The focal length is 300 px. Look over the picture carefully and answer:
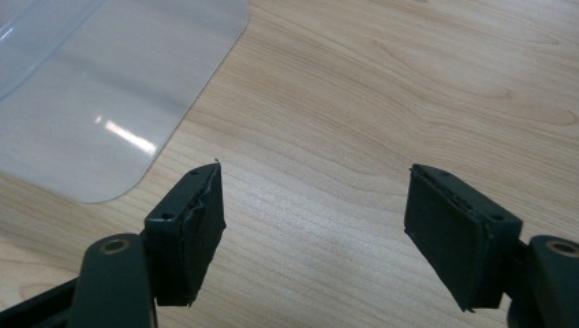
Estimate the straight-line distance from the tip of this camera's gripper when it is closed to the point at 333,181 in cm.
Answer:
5.7

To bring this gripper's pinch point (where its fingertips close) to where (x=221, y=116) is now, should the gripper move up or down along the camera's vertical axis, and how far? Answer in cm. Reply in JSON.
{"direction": "up", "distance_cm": 3.7}

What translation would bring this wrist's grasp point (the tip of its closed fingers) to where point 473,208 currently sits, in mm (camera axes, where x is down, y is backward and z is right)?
(2, 40, 36)

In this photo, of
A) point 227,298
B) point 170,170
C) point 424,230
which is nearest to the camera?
point 424,230

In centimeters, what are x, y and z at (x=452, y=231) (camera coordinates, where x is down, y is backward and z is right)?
(1.8, -7.8, 4.4)

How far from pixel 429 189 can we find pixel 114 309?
83 mm

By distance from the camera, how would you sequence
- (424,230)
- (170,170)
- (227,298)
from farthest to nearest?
(170,170) → (227,298) → (424,230)

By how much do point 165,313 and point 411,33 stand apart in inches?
9.07

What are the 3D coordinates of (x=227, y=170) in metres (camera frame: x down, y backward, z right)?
(0.003, -0.166, -0.034)

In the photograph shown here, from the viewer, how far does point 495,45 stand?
21.0 centimetres

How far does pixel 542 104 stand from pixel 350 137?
13.2 cm

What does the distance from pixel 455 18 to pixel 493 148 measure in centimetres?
10.6

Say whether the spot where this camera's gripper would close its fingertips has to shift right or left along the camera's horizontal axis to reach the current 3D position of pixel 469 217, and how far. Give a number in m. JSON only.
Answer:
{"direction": "right", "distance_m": 0.035}

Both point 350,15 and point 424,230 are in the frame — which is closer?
point 424,230

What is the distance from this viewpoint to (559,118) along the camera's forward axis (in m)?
0.188

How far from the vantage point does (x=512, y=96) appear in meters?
0.193

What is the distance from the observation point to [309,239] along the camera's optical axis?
6.06 inches

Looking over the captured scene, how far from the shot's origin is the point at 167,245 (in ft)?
0.221

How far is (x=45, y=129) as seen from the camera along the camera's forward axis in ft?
0.562

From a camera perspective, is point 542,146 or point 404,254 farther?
point 542,146

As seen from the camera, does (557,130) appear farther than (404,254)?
Yes

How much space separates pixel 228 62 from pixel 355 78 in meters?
0.084

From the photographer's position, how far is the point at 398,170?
170 mm

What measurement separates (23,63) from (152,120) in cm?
9.7

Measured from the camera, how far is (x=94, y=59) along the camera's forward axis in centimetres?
19.1

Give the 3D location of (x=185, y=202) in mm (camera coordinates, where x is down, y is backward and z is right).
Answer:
(10, -74, -26)

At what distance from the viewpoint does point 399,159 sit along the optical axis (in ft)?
0.568
